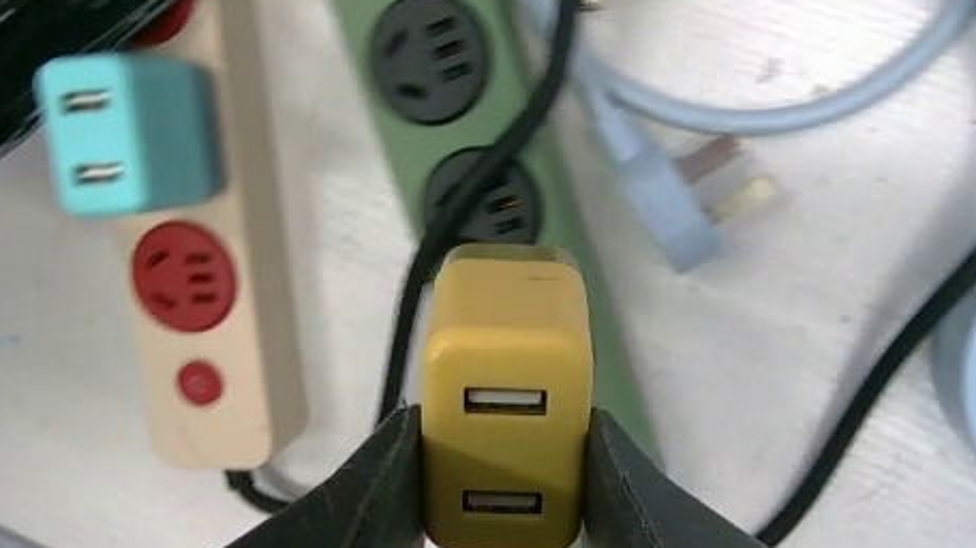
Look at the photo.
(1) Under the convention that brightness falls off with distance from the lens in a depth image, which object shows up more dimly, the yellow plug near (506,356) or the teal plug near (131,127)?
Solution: the teal plug
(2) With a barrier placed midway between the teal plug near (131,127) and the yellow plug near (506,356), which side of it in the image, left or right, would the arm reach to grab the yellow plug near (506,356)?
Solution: right
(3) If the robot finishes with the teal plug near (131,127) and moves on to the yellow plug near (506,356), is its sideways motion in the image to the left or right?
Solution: right
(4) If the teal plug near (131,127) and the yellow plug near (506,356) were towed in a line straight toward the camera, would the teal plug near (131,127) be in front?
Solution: no
